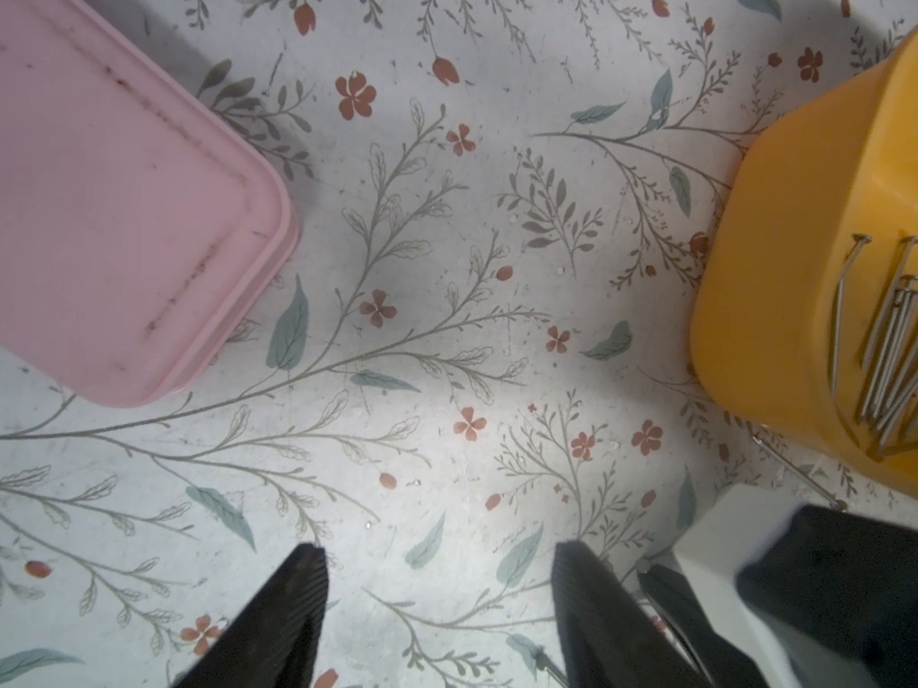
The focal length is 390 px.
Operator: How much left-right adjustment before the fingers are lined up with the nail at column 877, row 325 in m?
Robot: 0.245 to the right
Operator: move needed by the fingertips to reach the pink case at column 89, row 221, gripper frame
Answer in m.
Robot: 0.100 to the left, 0.067 up and 0.053 forward
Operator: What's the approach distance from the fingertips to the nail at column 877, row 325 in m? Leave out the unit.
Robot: 0.132
